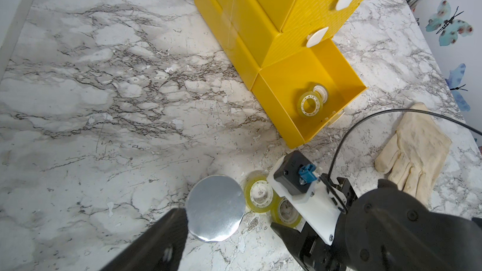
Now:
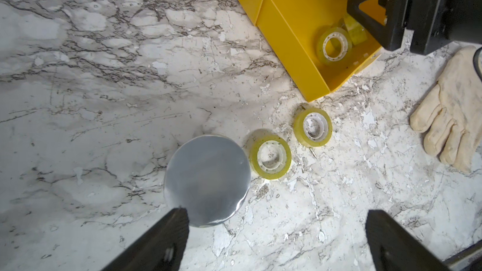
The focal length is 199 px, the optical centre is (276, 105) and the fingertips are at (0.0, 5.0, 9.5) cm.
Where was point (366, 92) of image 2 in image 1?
[337, 140]
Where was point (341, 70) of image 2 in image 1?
[316, 122]
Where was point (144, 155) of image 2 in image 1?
[161, 192]
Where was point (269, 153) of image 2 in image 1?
[259, 191]
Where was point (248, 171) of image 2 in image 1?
[243, 203]
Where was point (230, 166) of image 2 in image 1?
[230, 197]
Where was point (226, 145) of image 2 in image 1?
[229, 182]
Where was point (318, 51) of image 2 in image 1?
[298, 109]
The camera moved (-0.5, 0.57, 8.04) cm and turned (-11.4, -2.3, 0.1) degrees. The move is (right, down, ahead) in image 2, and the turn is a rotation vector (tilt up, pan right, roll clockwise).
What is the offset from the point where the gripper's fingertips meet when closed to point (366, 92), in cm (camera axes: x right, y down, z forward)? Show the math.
Same point in image 1: (337, 140)
Lens distortion: small
Corrected for the turn = (337, 140) rotated by (11.4, 2.3, -0.1) degrees = (345, 100)
Shift in x = 345 - 366 = -21 px
Pixels from centre = 345 - 276 = 69 px
Depth = (focal length * move right - pixels from centre * move ahead) / shift = (199 * (-0.5) - 69 * 8.04) / (-21) = (-99.5 - 554.76) / (-21) = -654.26 / (-21) = 31.2 cm
Right of the camera = (x - centre x) * depth / focal length = (366 - 276) * 31.2 / 199 = 14.1 cm
Down from the camera = (y - centre y) * depth / focal length = (92 - 105) * 31.2 / 199 = -2.0 cm
From the fingertips = (right, down, depth) - fingertips = (14.1, -2.0, 31.2) - (0.0, 5.0, 9.5) = (14.1, -7.0, 21.7) cm
Between the fingers? no
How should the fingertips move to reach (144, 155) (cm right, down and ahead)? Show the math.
Same point in image 1: (161, 192)
Lens distortion: small
Corrected for the turn = (161, 192) rotated by (11.4, 2.3, -0.1) degrees = (178, 147)
Shift in x = 178 - 144 = 34 px
Pixels from centre = 178 - 276 = -98 px
Depth = (focal length * move right - pixels from centre * move ahead) / shift = (199 * (-0.5) - (-98) * 8.04) / 34 = (-99.5 - (-787.92)) / 34 = 688.42 / 34 = 20.2 cm
Right of the camera ~ -13.4 cm
Down from the camera ~ 4.7 cm
From the fingertips = (right, down, depth) - fingertips = (-13.4, 4.7, 20.2) - (0.0, 5.0, 9.5) = (-13.4, -0.3, 10.7) cm
Between the fingers? no
